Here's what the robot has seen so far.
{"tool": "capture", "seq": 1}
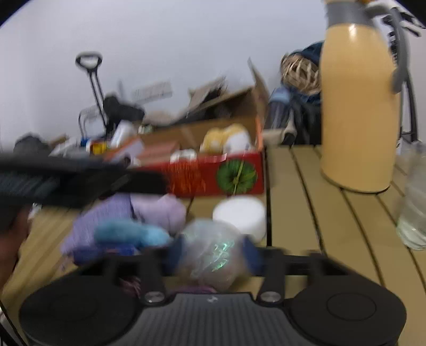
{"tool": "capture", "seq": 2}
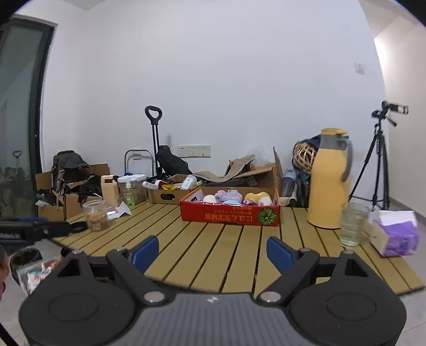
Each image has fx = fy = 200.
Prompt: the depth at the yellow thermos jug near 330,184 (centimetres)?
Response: Somewhere near 52.7 cm.

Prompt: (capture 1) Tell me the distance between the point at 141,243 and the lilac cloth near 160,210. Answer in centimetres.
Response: It's about 6.6 cm.

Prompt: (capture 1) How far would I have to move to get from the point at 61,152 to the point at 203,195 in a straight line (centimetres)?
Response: ~55.0 cm

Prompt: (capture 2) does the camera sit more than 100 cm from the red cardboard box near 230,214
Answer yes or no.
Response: no

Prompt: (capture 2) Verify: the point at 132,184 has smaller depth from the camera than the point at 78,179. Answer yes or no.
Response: yes

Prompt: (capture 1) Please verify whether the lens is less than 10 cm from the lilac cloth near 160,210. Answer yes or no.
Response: no

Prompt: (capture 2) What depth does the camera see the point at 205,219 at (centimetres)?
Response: That's 65.5 cm.

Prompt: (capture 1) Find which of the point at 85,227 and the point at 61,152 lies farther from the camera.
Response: The point at 61,152.

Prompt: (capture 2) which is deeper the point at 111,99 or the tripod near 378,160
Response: Probably the point at 111,99.

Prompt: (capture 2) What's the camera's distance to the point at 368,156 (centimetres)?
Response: The camera is 92.4 cm from the point at 368,156.

